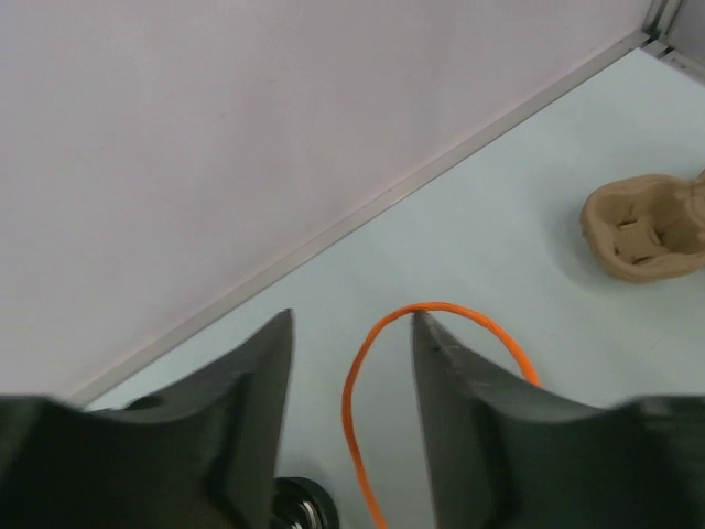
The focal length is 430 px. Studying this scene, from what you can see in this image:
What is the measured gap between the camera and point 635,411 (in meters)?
0.04

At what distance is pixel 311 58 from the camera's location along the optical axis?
37.5cm

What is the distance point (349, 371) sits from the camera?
0.47 meters

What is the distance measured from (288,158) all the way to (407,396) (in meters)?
0.28

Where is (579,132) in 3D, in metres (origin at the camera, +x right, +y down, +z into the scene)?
(0.284, -0.171, 0.541)

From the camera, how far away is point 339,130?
454 mm

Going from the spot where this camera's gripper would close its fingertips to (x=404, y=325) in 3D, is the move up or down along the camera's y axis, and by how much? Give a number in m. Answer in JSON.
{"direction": "down", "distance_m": 0.047}

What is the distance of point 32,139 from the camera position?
30.6 centimetres

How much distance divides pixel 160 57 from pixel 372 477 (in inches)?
16.15

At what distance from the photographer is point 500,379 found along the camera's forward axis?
8.5 centimetres

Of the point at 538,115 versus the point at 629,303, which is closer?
the point at 629,303

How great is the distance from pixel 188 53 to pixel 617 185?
0.41m

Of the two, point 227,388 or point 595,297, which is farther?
point 595,297

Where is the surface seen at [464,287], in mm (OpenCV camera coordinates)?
(122, 22, 486)

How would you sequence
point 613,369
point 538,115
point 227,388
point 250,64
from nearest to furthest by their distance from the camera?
point 227,388, point 250,64, point 613,369, point 538,115

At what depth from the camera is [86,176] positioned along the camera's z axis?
347mm

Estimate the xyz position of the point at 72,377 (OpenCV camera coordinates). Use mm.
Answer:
(-351, 135, 526)

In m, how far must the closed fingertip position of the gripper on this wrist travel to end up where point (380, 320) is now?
0.35

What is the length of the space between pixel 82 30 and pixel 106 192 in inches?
5.22

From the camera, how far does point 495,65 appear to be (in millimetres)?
504

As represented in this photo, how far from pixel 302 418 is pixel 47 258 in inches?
11.42

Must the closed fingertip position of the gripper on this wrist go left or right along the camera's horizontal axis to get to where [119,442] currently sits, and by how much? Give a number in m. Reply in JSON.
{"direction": "left", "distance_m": 0.023}

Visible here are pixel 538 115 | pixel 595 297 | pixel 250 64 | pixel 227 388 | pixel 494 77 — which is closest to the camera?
pixel 227 388

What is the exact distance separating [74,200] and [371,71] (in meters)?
0.29

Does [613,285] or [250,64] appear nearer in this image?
[250,64]

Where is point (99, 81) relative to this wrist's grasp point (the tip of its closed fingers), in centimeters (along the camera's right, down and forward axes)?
(-17.9, -15.0, 15.1)

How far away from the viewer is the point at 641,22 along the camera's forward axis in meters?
0.60
